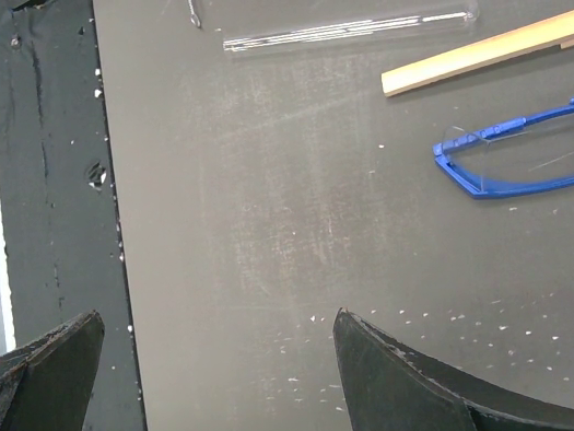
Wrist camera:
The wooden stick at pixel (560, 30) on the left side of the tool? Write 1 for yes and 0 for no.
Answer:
0
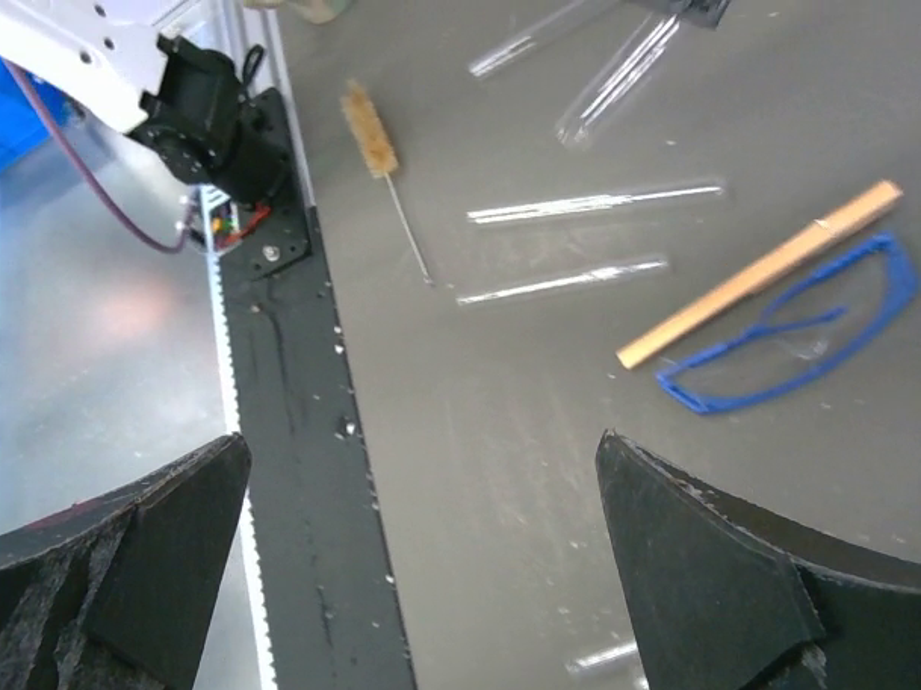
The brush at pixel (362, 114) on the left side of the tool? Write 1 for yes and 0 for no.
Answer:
1
